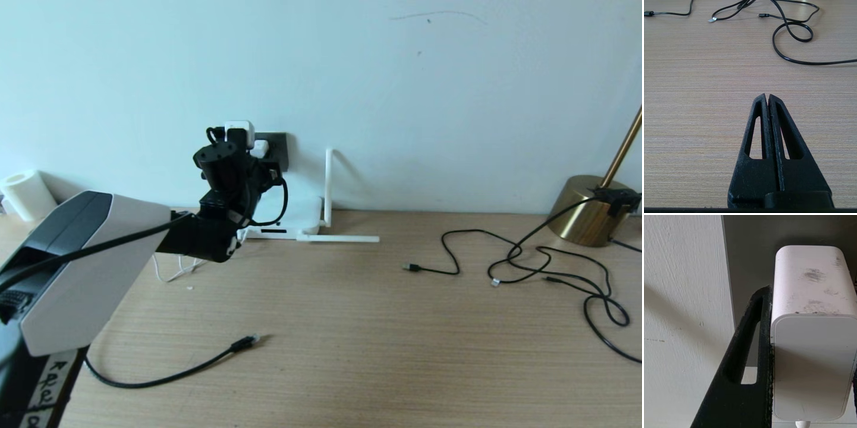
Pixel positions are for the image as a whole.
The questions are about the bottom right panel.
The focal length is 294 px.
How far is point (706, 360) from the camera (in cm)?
18.2
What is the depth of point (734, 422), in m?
0.07
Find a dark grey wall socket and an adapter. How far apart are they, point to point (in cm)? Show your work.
Dark grey wall socket: at (829, 231), depth ≈ 12.2 cm
Adapter: at (817, 323), depth ≈ 9.4 cm
Difference in the image plane ≈ 3.8 cm
Depth difference = 12.2 − 9.4 = 2.8 cm
Total distance = √(difference in the image plane² + depth difference²) = √(3.8² + 2.8²) = 4.7 cm
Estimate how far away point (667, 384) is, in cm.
19.8
